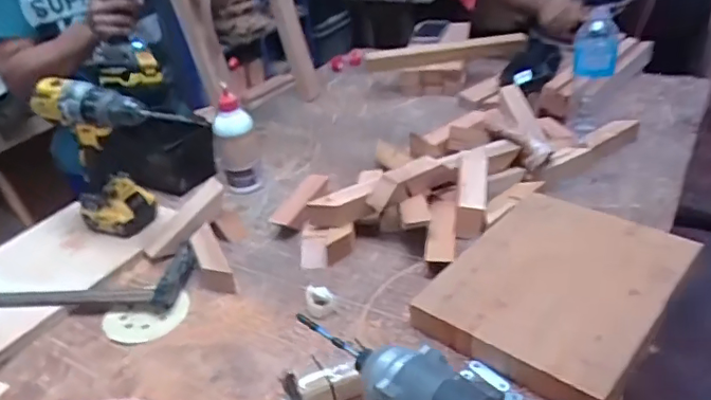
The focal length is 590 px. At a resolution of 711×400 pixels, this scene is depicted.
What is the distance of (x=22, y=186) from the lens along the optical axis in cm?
203.4

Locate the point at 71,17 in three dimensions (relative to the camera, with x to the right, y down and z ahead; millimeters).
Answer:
(-628, -404, 1310)

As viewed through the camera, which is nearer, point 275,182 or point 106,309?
point 106,309

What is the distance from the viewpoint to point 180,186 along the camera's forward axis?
116.6 cm

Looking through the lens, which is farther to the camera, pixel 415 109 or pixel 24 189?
pixel 24 189

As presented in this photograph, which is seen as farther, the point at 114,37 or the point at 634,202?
the point at 114,37

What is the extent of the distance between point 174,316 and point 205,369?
123mm

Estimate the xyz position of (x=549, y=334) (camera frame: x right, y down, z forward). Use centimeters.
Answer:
(22.3, 15.5, 68.0)

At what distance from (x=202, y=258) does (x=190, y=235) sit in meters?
0.104

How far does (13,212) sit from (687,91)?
2.107 m

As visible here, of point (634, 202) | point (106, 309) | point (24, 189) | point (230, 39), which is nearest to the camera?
point (106, 309)

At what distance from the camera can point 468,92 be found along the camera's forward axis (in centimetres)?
143.3

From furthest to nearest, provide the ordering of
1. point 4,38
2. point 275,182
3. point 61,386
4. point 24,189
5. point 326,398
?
1. point 24,189
2. point 4,38
3. point 275,182
4. point 61,386
5. point 326,398

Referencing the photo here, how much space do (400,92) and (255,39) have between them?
1.326m

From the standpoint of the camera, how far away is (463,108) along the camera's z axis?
4.739ft

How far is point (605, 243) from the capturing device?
0.819 metres

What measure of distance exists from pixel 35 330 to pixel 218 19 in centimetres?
194.2

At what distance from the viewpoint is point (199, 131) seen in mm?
1239

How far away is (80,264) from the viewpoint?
3.237 feet

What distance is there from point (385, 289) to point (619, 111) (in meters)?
0.682

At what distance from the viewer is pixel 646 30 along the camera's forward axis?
1.774 metres

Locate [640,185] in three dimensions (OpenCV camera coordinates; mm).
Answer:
(495, -25, 1027)

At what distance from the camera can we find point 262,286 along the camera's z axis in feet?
2.924
